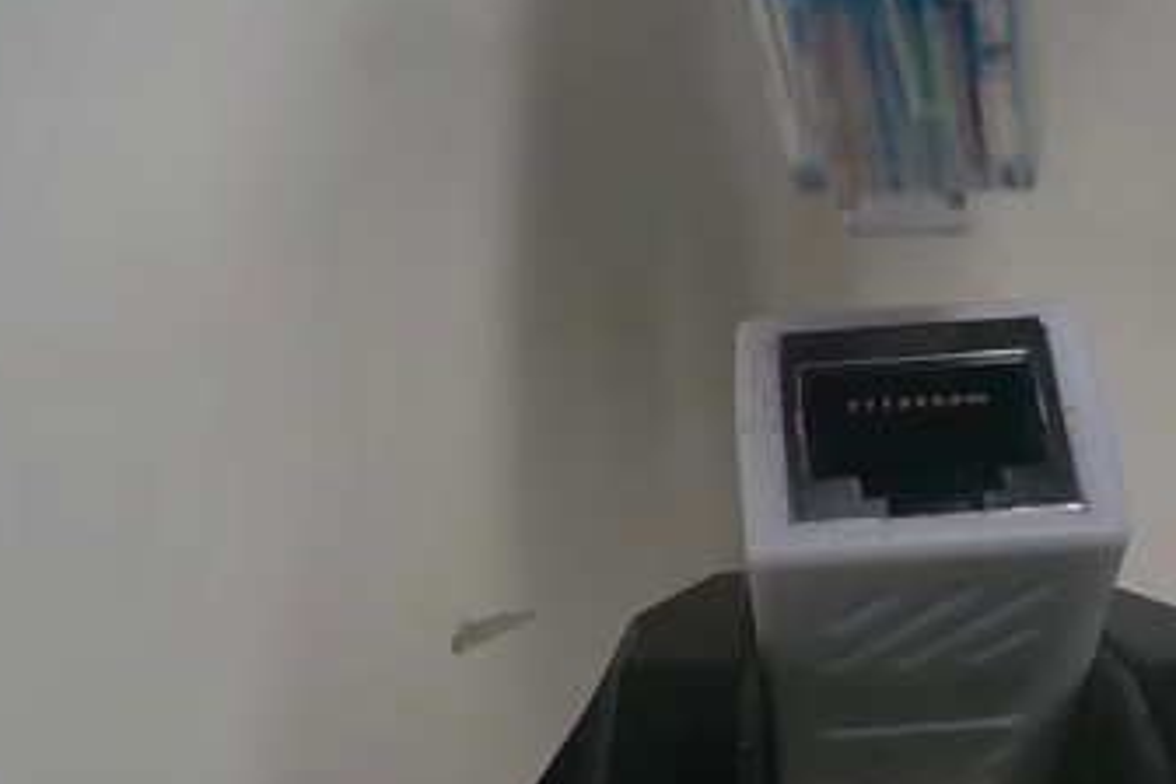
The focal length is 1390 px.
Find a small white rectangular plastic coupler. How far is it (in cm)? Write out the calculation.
Pixel: (932, 638)
Opposite edges: (752, 577), (1125, 546)
Size in pixels = sqrt((1125 - 752)^2 + (577 - 546)^2) = 374 px
Physical size ≈ 2.0 cm
Distance from the camera = focal length * physical size / size in pixels = 1390 * 2.0 / 374 = 7.4 cm
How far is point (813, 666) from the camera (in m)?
0.082
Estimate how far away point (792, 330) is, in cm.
8.2
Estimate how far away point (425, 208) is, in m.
0.141
